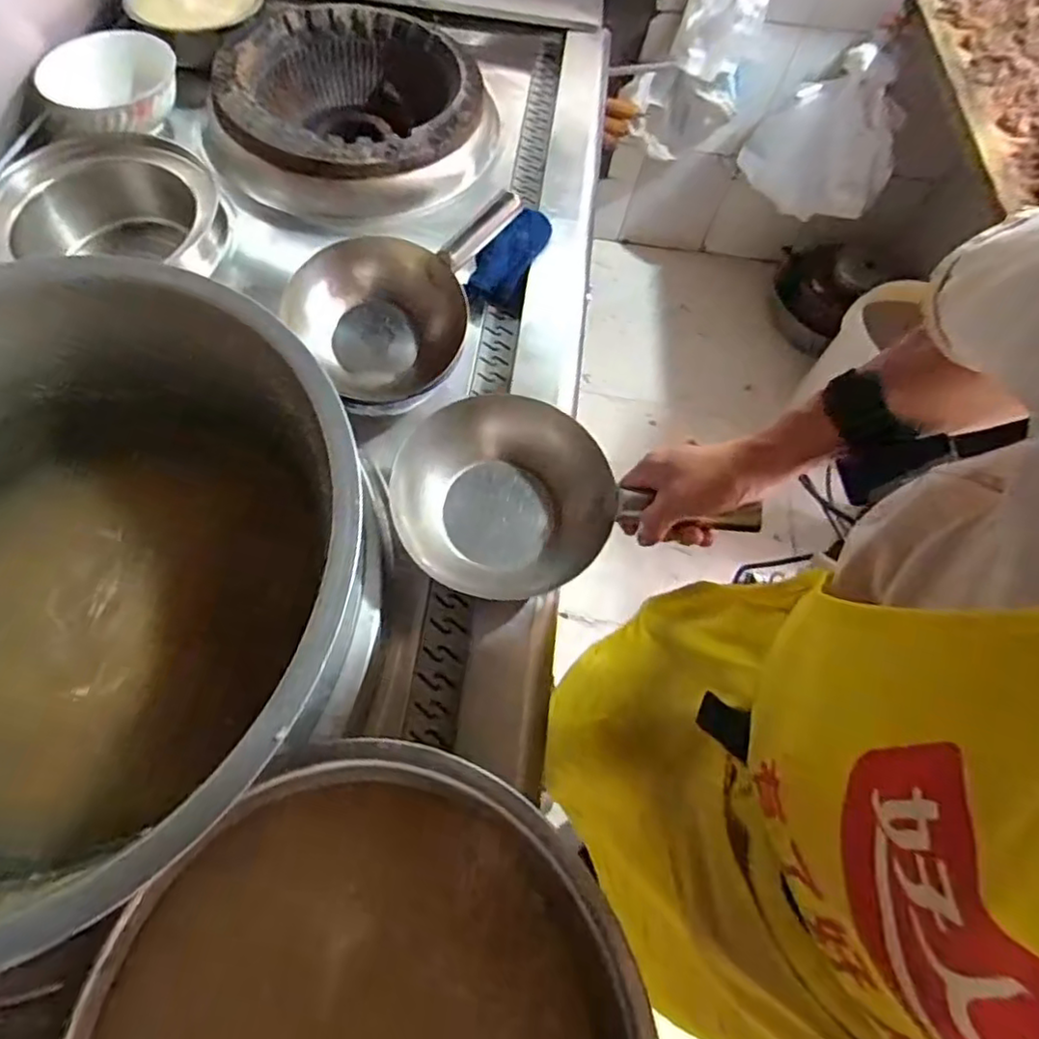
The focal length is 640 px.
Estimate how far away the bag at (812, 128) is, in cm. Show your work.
Edge pixels: (853, 46), (853, 219)
Physical size ~ 42.2 cm
Size in the image = 219 - 46 = 173 px
Distance from the camera = focal length * physical size / size in the image = 640 * 42.2 / 173 = 156.1 cm
